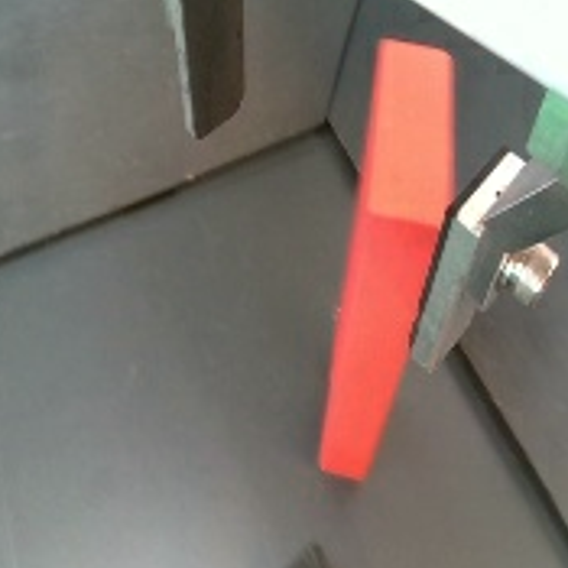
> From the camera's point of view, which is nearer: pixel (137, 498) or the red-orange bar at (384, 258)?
The red-orange bar at (384, 258).
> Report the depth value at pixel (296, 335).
Roughly 11.9 in.
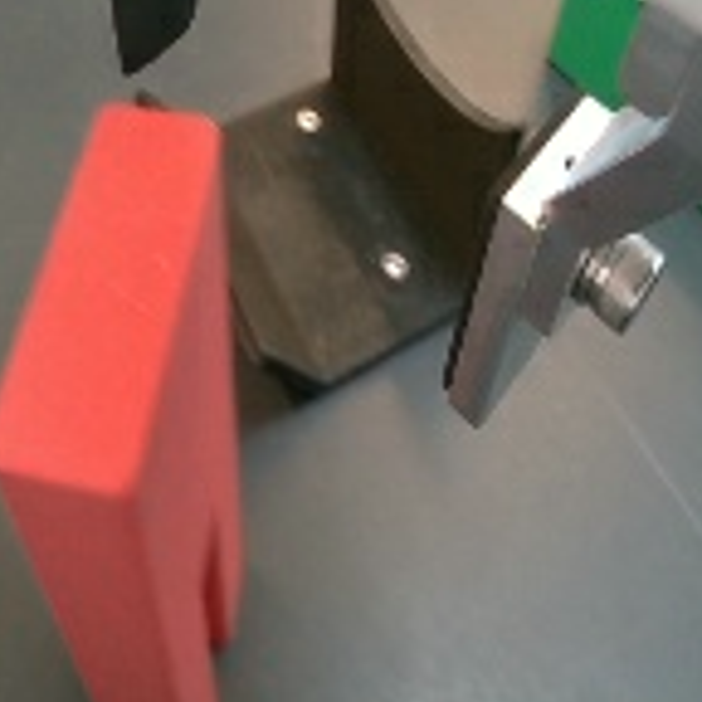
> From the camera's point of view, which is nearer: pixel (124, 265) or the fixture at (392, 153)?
Pixel (124, 265).
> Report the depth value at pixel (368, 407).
Roughly 11.8 in.
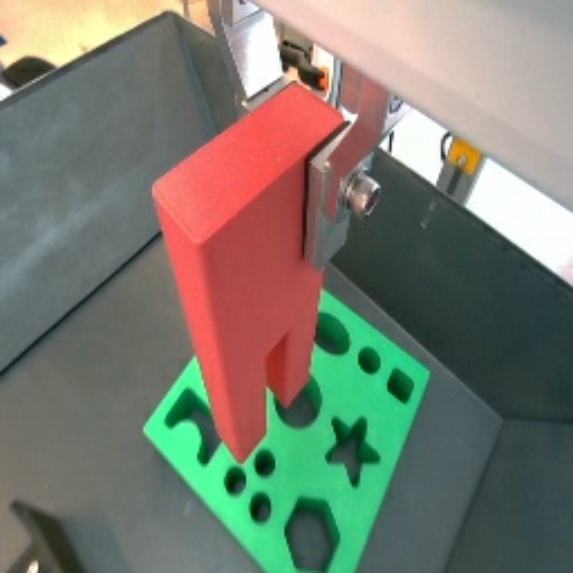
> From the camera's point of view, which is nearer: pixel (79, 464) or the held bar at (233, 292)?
The held bar at (233, 292).
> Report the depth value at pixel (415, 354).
Roughly 18.4 in.
